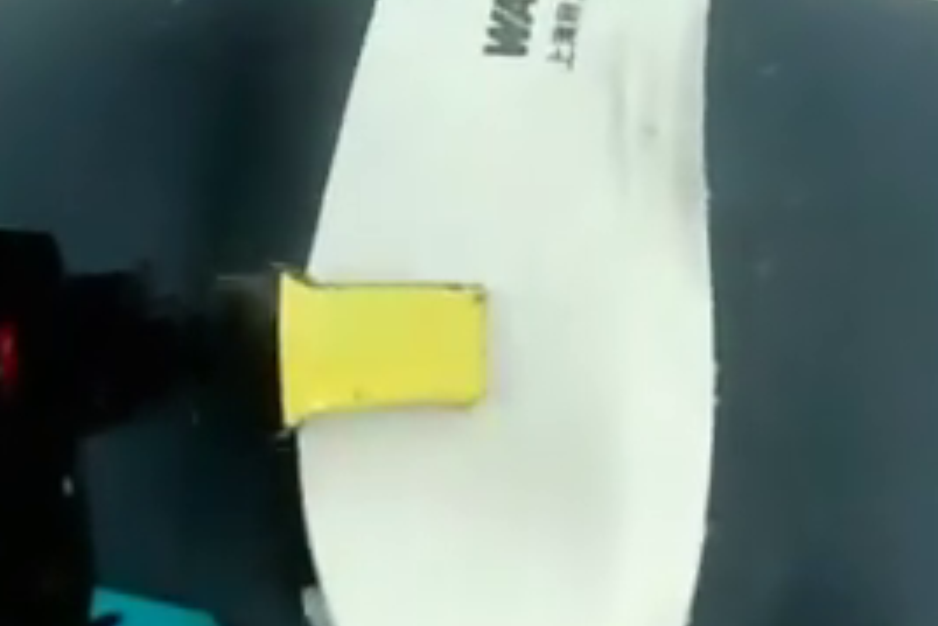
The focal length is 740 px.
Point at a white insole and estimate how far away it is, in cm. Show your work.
Pixel: (502, 547)
Endpoints: (312, 252), (704, 257)
Size in the image = sqrt((704 - 312)^2 + (257 - 252)^2) = 392 px
Actual size: about 7.7 cm
Depth = focal length * actual size / size in the image = 740 * 7.7 / 392 = 14.5 cm
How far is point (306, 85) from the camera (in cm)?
32.6
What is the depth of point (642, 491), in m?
0.146
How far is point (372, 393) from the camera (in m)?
0.127
